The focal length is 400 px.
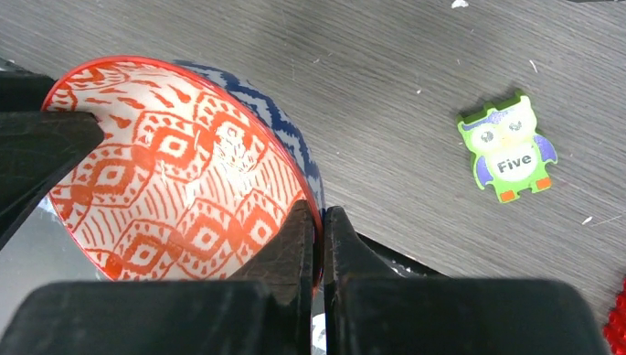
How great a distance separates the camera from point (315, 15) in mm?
279

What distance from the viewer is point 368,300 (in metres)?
0.033

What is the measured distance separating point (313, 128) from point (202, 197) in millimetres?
158

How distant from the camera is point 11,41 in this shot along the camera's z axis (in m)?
0.350

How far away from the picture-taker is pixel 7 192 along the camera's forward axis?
13.7cm

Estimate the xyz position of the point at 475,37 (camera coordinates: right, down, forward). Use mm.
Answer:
(109, -94, 258)

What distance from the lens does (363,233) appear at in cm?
33.7

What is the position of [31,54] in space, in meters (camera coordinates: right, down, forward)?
(-0.246, -0.108, 0.350)

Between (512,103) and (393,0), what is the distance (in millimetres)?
106

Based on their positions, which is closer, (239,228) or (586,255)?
(239,228)

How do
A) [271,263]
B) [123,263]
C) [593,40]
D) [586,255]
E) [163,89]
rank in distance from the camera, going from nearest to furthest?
1. [271,263]
2. [163,89]
3. [123,263]
4. [593,40]
5. [586,255]

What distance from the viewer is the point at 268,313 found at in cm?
4.1

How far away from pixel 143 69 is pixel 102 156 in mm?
53

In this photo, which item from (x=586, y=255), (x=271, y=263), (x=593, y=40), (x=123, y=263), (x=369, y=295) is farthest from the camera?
(x=586, y=255)

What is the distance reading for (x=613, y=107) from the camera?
253mm

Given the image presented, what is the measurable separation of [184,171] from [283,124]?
0.065 m

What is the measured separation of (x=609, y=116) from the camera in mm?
255

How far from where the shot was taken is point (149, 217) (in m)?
0.173

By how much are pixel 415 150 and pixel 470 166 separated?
4.3 cm

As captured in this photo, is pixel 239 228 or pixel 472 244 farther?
pixel 472 244

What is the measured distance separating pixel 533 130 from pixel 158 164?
229 mm

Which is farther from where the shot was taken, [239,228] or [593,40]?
[593,40]

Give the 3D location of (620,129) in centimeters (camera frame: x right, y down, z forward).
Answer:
(20.9, -3.2, 25.7)
